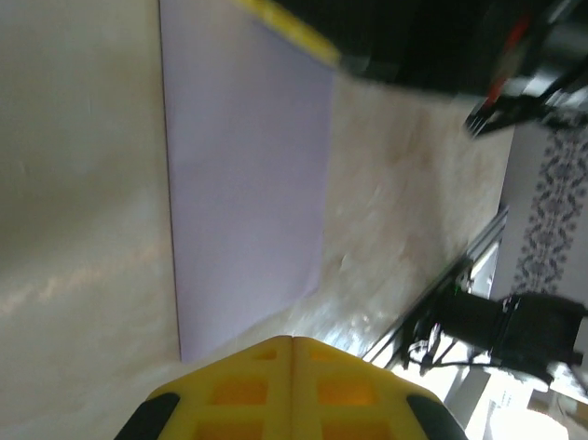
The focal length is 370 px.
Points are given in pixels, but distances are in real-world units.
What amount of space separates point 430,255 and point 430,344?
0.103 m

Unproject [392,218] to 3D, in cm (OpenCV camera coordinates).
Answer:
(7.9, -0.1, 29.4)

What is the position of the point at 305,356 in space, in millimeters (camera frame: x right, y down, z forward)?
(2, 30, 79)

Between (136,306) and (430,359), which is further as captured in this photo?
(430,359)

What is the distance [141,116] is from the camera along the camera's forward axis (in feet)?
0.397

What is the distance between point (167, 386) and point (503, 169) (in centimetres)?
61.2

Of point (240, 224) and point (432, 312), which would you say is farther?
point (432, 312)

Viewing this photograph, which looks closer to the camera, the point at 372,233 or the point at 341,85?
the point at 341,85

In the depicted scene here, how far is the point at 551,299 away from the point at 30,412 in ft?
1.449

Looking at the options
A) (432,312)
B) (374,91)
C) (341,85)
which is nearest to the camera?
(341,85)

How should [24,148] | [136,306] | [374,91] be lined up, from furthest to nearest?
[374,91]
[136,306]
[24,148]

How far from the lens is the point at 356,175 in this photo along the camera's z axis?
23.5 cm

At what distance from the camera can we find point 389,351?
0.365 metres

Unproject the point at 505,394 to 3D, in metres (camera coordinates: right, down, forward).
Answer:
(0.441, 0.365, 0.759)

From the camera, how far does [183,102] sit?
131 millimetres

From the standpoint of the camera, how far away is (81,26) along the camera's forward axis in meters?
0.102

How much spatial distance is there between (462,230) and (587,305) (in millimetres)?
351

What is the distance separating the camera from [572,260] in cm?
61.6

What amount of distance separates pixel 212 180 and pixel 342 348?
187mm

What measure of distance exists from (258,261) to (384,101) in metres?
0.137

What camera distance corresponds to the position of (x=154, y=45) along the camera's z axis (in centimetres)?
11.9

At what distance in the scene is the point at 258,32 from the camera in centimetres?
14.9

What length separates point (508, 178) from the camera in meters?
0.643
